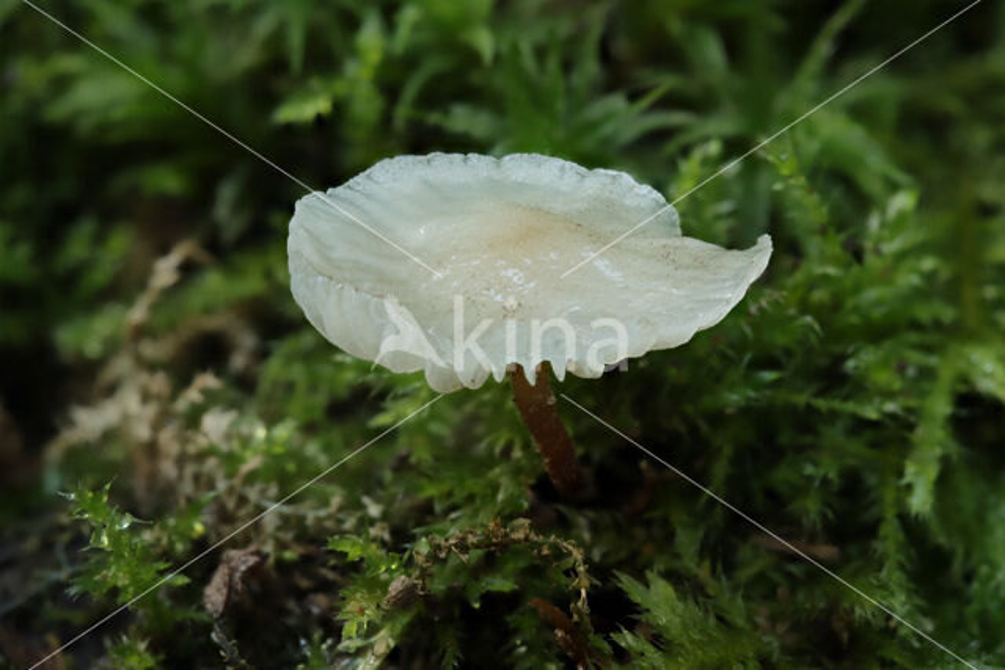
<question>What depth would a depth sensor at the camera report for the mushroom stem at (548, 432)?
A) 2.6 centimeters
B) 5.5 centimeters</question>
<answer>B</answer>
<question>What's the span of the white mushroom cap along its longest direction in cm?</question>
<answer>1.9 centimeters.</answer>
